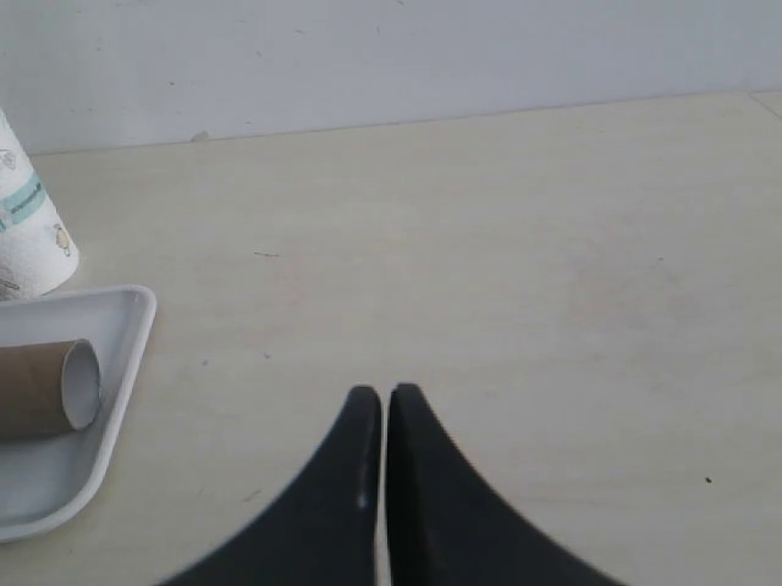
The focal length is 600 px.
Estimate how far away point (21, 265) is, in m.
0.439
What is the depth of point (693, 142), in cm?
55.2
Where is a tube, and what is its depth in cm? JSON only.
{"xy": [48, 388], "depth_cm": 32.0}
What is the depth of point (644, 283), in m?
0.398
